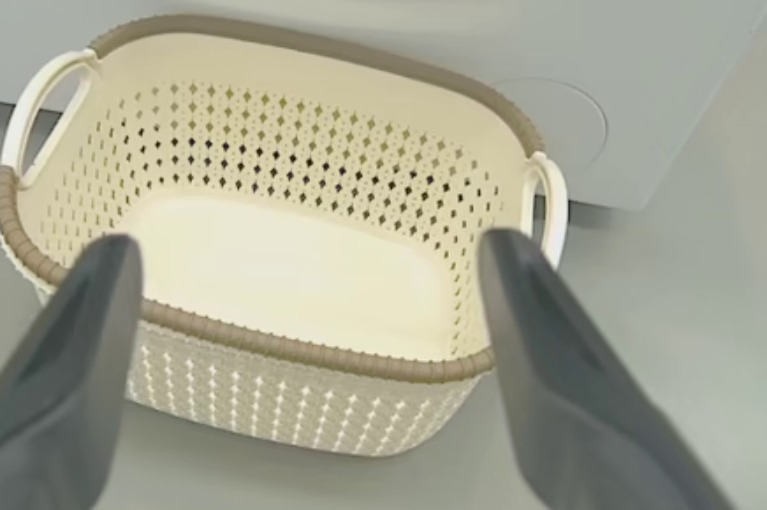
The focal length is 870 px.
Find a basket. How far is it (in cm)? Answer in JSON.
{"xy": [301, 164], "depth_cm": 60.8}
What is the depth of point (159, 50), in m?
0.55
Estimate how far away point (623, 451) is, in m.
0.07
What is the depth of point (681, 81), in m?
0.55
